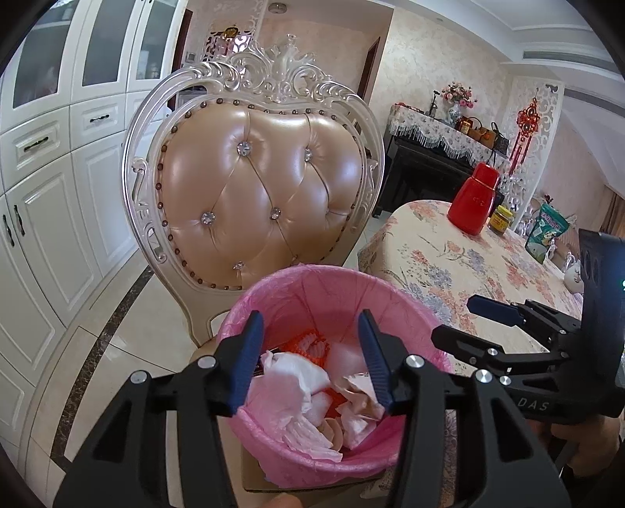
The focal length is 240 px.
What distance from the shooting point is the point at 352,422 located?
0.238 metres

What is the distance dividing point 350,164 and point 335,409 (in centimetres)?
45.4

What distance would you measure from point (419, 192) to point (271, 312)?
2458 millimetres

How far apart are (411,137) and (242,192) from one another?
7.584 feet

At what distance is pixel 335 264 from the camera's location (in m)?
0.620

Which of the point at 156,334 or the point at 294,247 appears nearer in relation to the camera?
the point at 294,247

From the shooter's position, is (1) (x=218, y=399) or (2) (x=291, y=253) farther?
(2) (x=291, y=253)

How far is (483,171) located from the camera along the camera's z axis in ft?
1.913

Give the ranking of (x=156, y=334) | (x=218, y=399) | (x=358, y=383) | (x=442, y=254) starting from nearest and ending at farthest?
(x=218, y=399) < (x=358, y=383) < (x=442, y=254) < (x=156, y=334)

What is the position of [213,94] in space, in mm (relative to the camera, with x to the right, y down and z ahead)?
(-162, -271, 311)

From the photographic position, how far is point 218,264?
0.429 metres

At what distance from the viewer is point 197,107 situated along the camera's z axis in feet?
0.990

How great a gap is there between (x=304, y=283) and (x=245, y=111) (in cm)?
30.2

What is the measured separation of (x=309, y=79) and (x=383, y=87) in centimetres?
239.5

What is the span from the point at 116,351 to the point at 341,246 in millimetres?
1083

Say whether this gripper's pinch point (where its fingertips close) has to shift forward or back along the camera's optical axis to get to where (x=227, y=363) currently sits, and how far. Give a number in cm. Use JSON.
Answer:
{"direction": "back", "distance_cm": 4.8}

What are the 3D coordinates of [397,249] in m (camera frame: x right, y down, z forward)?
(0.172, -0.015, 0.461)

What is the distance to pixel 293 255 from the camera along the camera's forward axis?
517 millimetres

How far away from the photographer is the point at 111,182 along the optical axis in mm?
884

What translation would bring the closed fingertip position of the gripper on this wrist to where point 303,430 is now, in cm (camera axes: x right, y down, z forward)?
(-0.7, 13.3, 6.0)

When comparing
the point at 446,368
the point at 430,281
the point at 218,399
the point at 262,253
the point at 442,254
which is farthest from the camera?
the point at 442,254

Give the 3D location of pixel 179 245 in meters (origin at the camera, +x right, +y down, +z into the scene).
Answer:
(-0.231, -0.020, 0.378)

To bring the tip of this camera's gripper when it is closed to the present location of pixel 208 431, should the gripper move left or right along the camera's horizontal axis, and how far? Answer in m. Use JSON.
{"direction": "left", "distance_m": 0.028}

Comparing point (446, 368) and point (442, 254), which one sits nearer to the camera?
point (446, 368)

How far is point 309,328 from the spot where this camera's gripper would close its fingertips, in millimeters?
237

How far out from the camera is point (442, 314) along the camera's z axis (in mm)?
336

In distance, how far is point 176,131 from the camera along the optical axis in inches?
11.40
